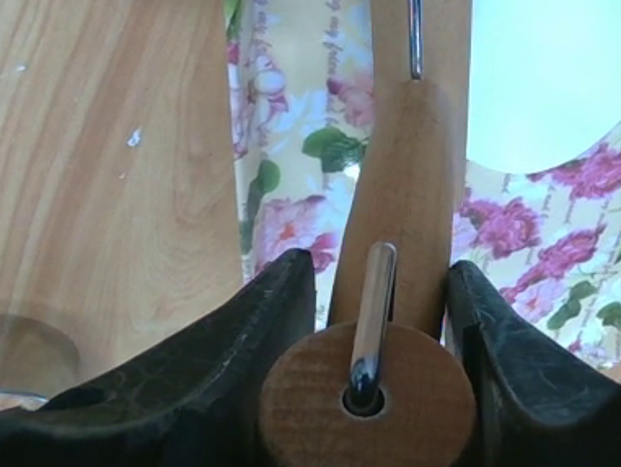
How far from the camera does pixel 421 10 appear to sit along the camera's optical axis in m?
0.177

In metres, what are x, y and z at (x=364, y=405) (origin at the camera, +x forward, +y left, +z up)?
(0.096, -0.008, -0.023)

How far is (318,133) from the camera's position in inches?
9.81

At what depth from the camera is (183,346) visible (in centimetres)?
10.0

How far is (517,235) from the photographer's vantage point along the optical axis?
1.016ft

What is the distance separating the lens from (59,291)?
27.6 centimetres

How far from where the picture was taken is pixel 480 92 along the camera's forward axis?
0.791ft

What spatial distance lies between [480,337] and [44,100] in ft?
0.552

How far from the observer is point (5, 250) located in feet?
0.843

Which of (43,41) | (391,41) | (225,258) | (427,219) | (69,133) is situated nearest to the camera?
(427,219)

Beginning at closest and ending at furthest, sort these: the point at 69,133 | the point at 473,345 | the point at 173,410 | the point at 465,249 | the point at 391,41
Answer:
the point at 173,410 → the point at 473,345 → the point at 391,41 → the point at 69,133 → the point at 465,249

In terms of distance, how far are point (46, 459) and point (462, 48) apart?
0.163 meters

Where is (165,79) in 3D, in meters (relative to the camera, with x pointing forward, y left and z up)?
(0.226, 0.045, 0.049)

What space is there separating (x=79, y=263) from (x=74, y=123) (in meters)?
0.061

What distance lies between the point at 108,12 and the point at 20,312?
0.126 m

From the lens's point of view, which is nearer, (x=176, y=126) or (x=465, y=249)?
(x=176, y=126)

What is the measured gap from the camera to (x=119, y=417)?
3.13 inches

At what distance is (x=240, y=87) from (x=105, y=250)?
0.083 meters

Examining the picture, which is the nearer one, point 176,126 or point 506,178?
point 176,126

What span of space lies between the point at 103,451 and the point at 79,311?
239 mm

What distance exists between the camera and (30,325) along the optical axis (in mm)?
280

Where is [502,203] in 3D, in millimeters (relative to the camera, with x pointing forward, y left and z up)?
(293, -83, 13)

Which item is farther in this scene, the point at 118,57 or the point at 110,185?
the point at 110,185
